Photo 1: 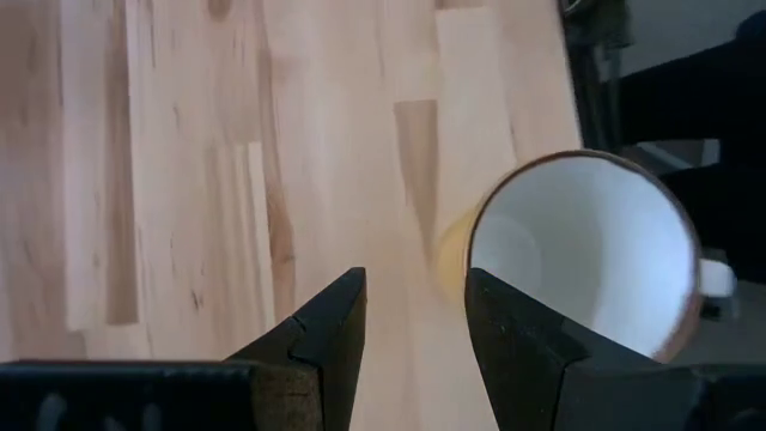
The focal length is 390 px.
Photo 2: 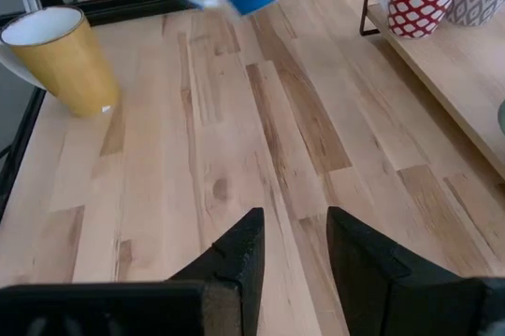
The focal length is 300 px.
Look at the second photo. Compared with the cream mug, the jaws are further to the right in the image.
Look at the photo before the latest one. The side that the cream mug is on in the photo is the right.
